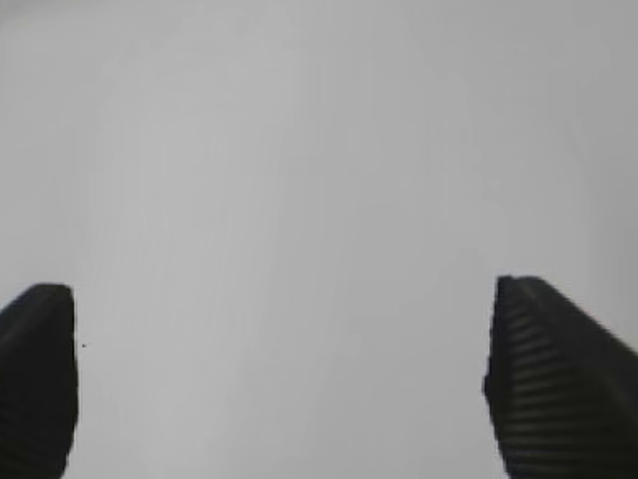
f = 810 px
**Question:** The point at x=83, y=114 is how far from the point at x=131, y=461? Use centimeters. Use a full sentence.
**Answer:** The real-world distance between the point at x=131, y=461 and the point at x=83, y=114 is approximately 18.6 centimeters.

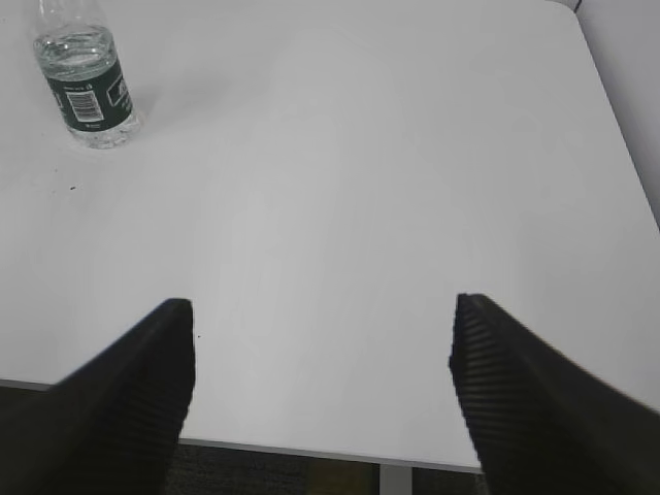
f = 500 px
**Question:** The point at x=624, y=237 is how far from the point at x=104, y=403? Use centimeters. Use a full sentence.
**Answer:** The real-world distance between the point at x=104, y=403 and the point at x=624, y=237 is approximately 46.6 centimeters.

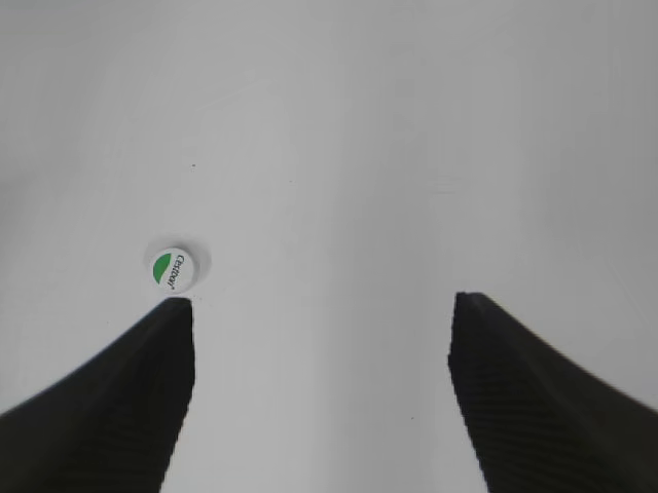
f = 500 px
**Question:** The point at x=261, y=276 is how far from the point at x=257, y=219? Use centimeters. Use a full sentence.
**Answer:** The real-world distance between the point at x=257, y=219 and the point at x=261, y=276 is approximately 4.0 centimeters.

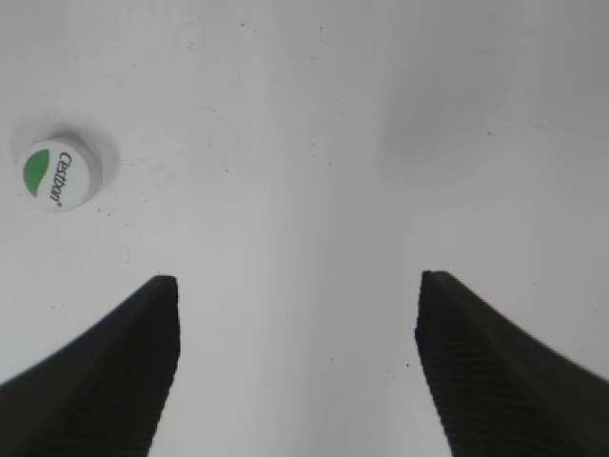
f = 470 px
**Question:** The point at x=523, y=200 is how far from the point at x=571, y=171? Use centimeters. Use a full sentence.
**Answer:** The real-world distance between the point at x=571, y=171 and the point at x=523, y=200 is approximately 2.5 centimeters.

